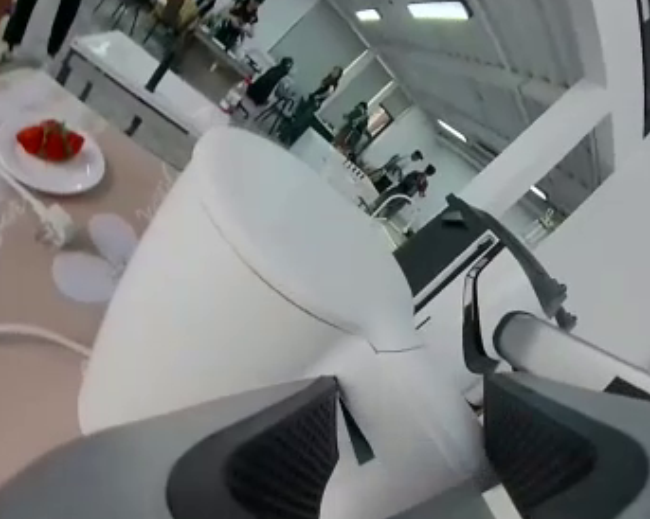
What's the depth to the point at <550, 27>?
1.357 metres
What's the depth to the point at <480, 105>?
3.735 metres
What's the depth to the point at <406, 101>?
4.593 metres
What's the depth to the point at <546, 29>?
1.408 metres
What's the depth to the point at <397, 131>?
4.704 metres
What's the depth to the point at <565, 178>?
2.899 metres
